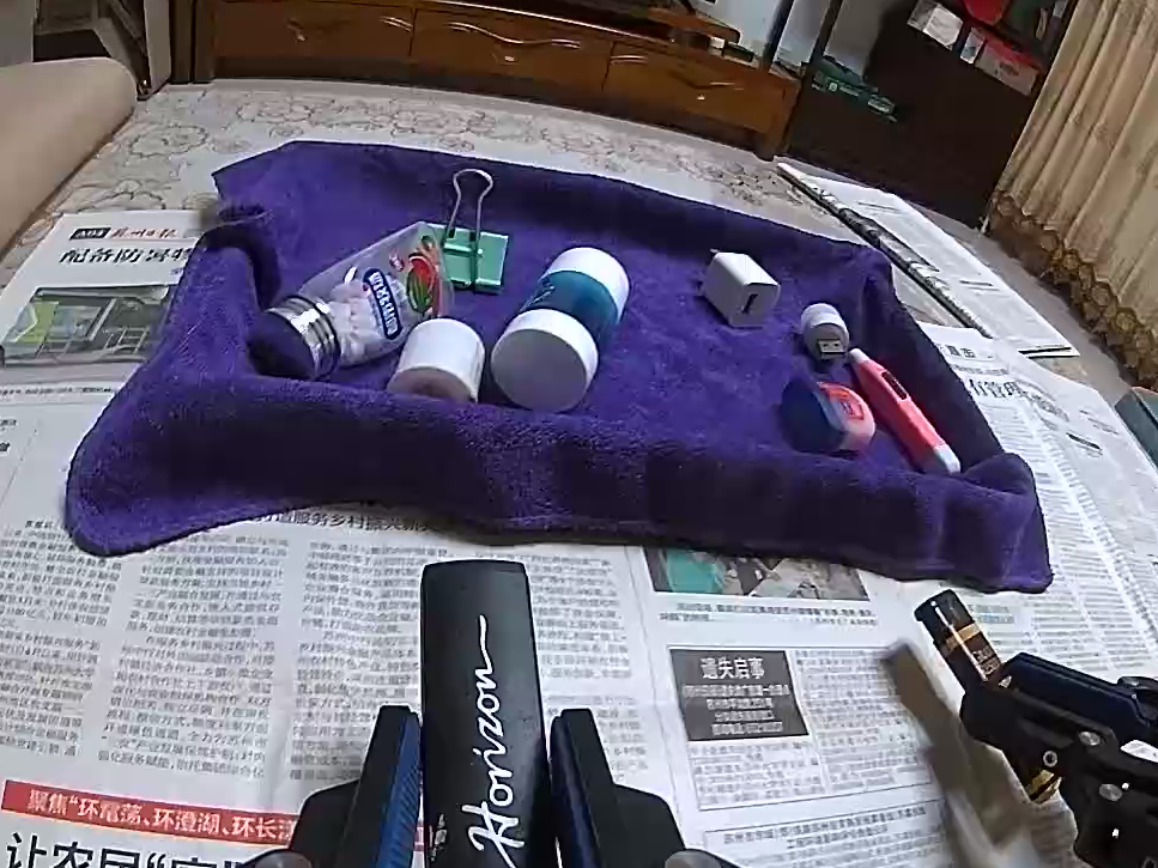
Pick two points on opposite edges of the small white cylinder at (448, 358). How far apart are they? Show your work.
Physical span ≈ 2.7 cm
Opposite edges: (401, 352), (483, 364)
Apparent span = √((483 - 401)² + (364 - 352)²) = 83 px
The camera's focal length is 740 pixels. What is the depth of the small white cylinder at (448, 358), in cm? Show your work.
Depth = focal length · physical span / apparent span = 740 · 2.7 / 83 = 24.1 cm
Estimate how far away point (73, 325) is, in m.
0.261
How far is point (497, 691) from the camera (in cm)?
11.9
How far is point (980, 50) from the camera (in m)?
1.647
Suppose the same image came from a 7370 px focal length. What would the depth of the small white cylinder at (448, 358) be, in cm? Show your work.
Depth = focal length · physical span / apparent span = 7370 · 2.7 / 83 = 239.7 cm
